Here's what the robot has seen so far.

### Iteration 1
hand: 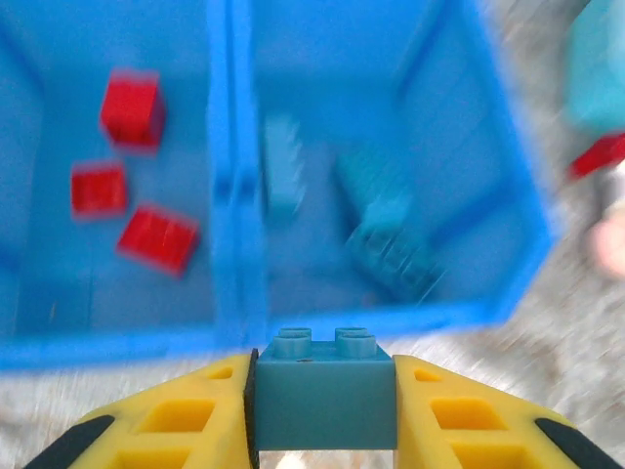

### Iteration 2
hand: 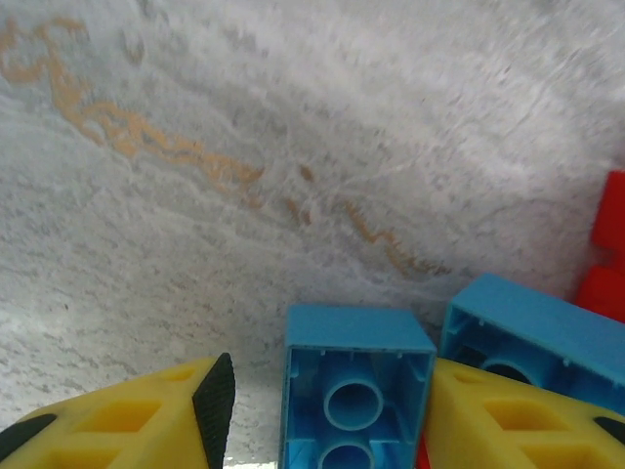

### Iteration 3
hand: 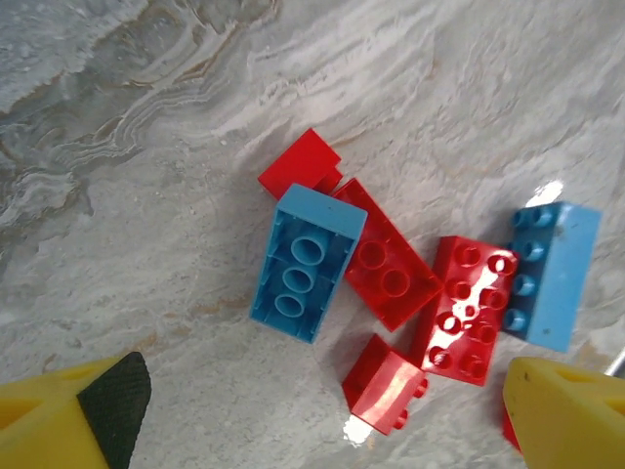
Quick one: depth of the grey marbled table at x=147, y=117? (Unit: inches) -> Approximately 7.4 inches.
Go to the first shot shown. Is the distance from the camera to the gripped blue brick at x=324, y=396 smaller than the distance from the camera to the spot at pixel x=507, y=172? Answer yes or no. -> yes
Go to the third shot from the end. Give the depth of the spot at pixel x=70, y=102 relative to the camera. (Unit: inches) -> About 11.1 inches.
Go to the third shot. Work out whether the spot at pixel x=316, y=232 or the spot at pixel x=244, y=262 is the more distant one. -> The spot at pixel x=244, y=262, I'd say.
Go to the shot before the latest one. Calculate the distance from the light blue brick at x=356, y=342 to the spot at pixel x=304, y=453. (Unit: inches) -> It's about 1.3 inches.
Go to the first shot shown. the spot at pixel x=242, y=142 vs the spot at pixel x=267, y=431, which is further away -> The spot at pixel x=242, y=142 sits farther back.
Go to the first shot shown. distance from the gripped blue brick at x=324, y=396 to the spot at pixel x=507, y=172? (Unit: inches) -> 6.8 inches or so.
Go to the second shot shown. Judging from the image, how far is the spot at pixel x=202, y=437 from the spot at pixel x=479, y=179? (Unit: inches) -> Just about 3.4 inches.
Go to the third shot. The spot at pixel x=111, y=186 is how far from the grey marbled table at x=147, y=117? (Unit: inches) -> The distance is about 1.5 inches.
